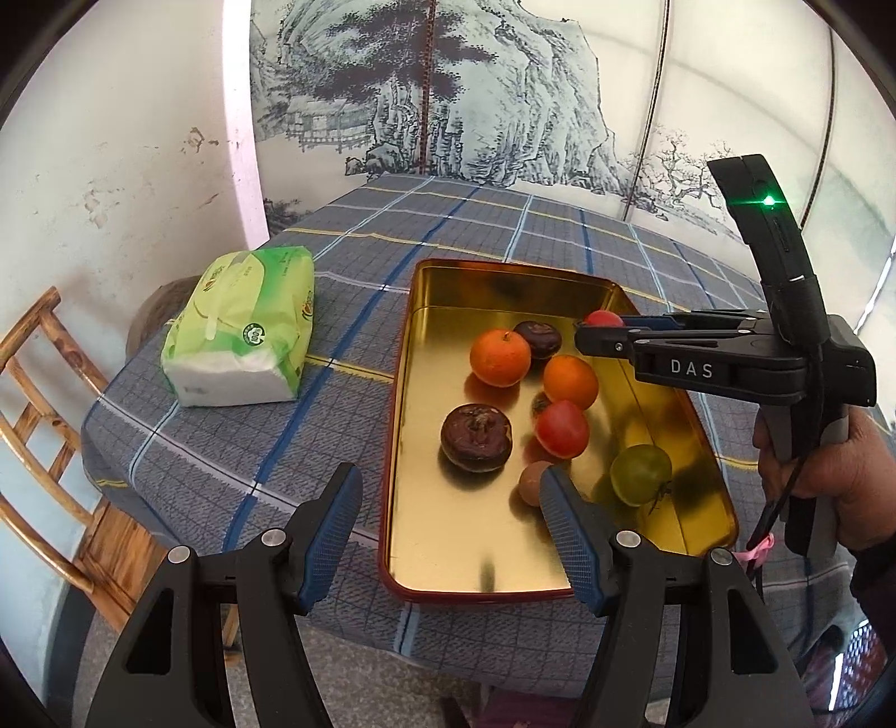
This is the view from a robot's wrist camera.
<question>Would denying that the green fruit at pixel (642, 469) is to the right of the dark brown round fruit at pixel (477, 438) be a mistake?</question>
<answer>yes</answer>
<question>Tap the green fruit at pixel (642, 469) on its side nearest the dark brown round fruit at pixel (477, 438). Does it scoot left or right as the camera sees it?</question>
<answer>right</answer>
